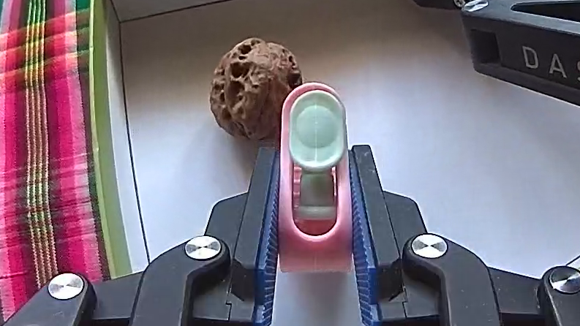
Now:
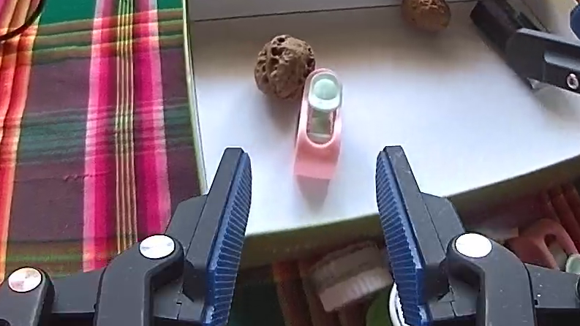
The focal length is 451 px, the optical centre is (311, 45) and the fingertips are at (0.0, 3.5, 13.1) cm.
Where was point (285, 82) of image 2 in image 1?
[257, 118]
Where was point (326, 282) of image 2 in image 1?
out of view
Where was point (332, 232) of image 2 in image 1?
out of view
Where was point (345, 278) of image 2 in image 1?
out of view
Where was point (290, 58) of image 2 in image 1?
[260, 81]
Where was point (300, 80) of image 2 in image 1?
[278, 111]
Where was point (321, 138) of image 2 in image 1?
[318, 219]
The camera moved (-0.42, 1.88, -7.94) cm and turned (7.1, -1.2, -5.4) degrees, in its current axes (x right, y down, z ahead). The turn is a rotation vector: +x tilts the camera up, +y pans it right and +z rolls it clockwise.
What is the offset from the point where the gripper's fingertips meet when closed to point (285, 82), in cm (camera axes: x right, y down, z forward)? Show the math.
In image 1: (257, 118)
Lens distortion: small
Corrected for the turn = (257, 118) rotated by (-7.1, 1.2, 5.4) degrees = (256, 171)
Parallax in y = 171 − 82 = 89 px
Pixels from centre = 171 − 45 = 126 px
Depth = (focal length × move down − pixels from centre × move ahead) ÷ parallax = (451 × 1.88 − 126 × (-7.94)) ÷ 89 = (847.88 − (-1000.44)) ÷ 89 = 1848.32 ÷ 89 = 20.8 cm
Right of the camera = (x − centre x) × depth ÷ focal length = (285 − 311) × 20.8 ÷ 451 = -1.2 cm
Down from the camera = (y − centre y) × depth ÷ focal length = (82 − 45) × 20.8 ÷ 451 = 1.7 cm
Offset = (right, down, depth) − fingertips = (-1.2, 1.7, 20.8) − (0.0, 3.5, 13.1) = (-1.2, -1.8, 7.7) cm
Would closing now pinch that exact spot? no
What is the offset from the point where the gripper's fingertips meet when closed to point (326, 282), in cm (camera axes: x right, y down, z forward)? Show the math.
In image 1: out of view, so can't triangulate
Estimated depth ≈ 14.0 cm
Right of the camera ≈ 0.5 cm
Down from the camera ≈ 8.1 cm
Offset = (right, down, depth) − fingertips = (0.5, 8.1, 14.0) − (0.0, 3.5, 13.1) = (0.5, 4.6, 0.9) cm
Would closing now pinch that exact spot? no
